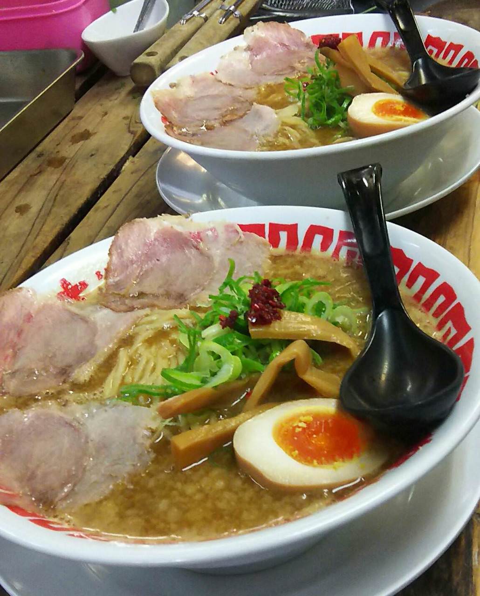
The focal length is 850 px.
Operator: Depth check: which is nearer the camera, the surface at (x=191, y=193) or the sliced chashu pork located at (x=176, y=261)?
Robot: sliced chashu pork located at (x=176, y=261)
Operator: How far does the camera sit from the black ladle handle located at (x=371, y=233), in mm? Just the number.
Robot: 419
Operator: what depth is the black plastic ladle located at (x=393, y=342) at
Report lengths in mm. Just the number.
Robot: 376
Operator: how much further is the surface at (x=371, y=122) than the surface at (x=344, y=432) from the cam
Report lengths in mm. Just the number.
Robot: 168
Operator: Guess how far the soft-boiled egg half located at (x=307, y=446) is from the lens. Report lengths in mm. Just the number.
Robot: 352
Operator: distance camera the surface at (x=301, y=359)
Report lengths in mm. Just the number.
Robot: 372
Operator: How distant is the soft-boiled egg half located at (x=307, y=446) from the black ladle handle located at (x=371, y=233), in mm? Just the number.
Robot: 121
Operator: Measure how far the surface at (x=371, y=122) and the black plastic ladle located at (x=393, y=342) are from each other. Report lengths in mm. Just the number.
Robot: 193
